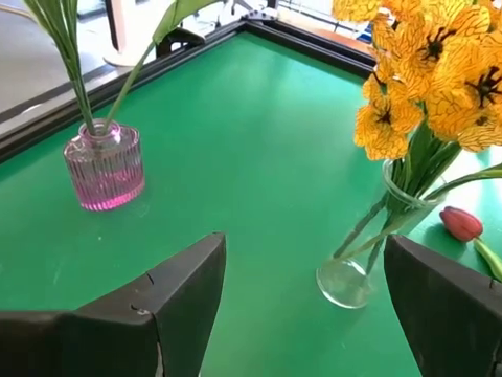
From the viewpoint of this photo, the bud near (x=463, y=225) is 376 millimetres away.
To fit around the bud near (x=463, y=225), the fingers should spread 30 millimetres.
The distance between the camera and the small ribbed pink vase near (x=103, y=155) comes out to 301 millimetres.
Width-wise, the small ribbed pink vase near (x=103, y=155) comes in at 65 millimetres.
